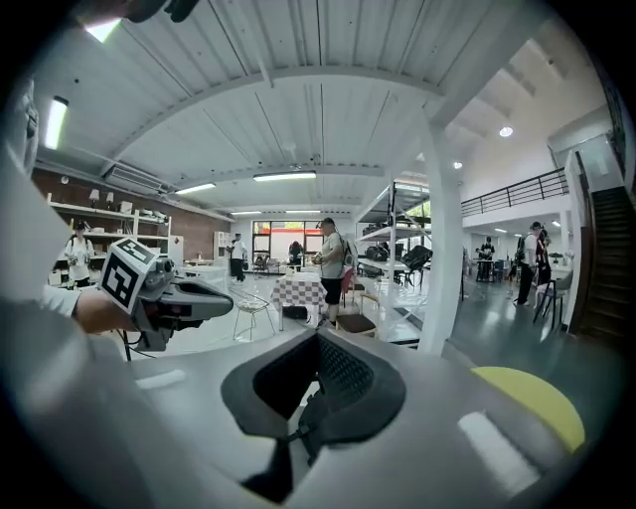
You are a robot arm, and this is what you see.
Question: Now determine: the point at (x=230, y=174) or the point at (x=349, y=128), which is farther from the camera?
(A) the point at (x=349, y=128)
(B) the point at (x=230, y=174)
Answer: B

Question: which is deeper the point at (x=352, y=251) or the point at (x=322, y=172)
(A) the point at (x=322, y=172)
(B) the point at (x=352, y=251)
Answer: A

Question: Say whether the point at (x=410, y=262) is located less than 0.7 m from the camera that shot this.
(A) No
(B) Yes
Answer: A

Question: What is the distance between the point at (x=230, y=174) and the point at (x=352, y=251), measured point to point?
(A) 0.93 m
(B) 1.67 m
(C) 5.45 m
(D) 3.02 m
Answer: D

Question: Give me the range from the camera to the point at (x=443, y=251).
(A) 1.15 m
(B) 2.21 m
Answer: A

